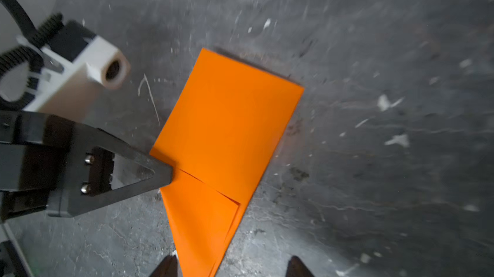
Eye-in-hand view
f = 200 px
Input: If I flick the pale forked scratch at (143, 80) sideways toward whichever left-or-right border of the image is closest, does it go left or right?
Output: left
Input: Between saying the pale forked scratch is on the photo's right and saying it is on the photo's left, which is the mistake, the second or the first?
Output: the first
